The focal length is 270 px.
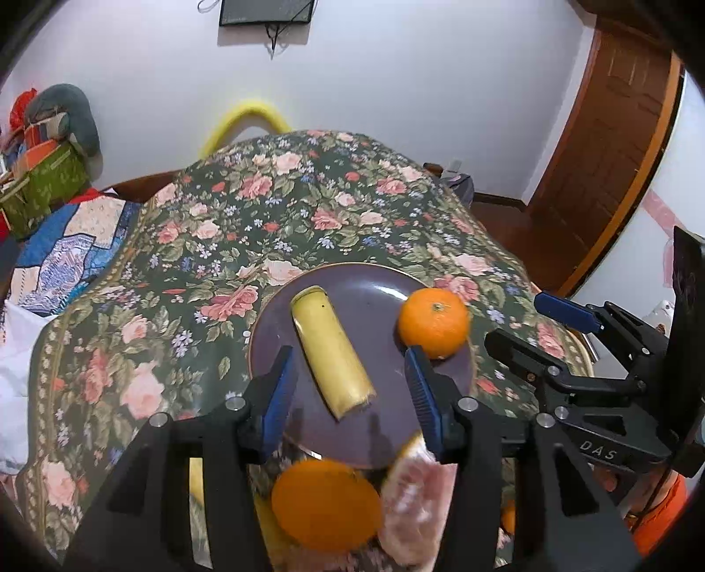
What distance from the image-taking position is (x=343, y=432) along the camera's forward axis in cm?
18.2

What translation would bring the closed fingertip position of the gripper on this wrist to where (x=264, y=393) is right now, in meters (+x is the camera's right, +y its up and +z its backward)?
(-0.029, -0.001, 0.049)

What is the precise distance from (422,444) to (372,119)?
1470mm

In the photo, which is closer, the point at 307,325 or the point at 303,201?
the point at 307,325

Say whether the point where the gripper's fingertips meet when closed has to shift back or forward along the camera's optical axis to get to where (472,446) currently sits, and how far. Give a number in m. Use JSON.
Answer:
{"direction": "back", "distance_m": 0.075}

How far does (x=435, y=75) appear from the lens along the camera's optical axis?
1088mm

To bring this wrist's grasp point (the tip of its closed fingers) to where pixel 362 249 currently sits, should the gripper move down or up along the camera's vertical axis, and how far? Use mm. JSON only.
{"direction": "up", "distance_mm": 81}

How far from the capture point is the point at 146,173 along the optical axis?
1.052m

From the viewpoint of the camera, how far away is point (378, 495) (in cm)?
13.1

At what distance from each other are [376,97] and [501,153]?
3.411ft

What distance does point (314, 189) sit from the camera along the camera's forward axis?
435 millimetres

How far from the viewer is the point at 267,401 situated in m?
0.077

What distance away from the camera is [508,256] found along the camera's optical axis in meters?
0.432

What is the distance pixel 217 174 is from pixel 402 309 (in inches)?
17.47

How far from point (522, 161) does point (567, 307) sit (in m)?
2.146

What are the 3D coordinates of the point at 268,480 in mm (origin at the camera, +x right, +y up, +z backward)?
(-59, -138, -145)

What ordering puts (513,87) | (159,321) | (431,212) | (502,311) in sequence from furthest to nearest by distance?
(513,87), (431,212), (502,311), (159,321)

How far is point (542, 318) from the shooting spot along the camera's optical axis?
12.08 inches

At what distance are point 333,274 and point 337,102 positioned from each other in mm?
1243

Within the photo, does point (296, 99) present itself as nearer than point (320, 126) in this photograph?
Yes

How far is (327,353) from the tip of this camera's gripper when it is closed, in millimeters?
70

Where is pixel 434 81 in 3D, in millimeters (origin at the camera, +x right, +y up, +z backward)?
(442, 1098, -1116)

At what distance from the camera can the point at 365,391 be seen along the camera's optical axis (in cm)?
17.8

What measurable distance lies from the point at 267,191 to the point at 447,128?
1.411 meters

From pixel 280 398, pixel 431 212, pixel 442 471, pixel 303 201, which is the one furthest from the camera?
pixel 431 212

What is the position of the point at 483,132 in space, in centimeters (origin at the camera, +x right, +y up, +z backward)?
(85.0, 99.1, -142.2)
